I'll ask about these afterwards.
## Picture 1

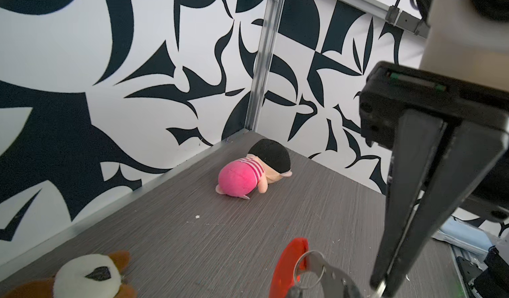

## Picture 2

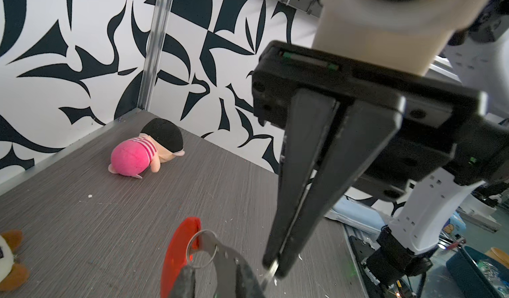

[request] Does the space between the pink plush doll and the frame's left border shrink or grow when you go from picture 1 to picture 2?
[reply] Shrink
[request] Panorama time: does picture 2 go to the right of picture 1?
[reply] Yes
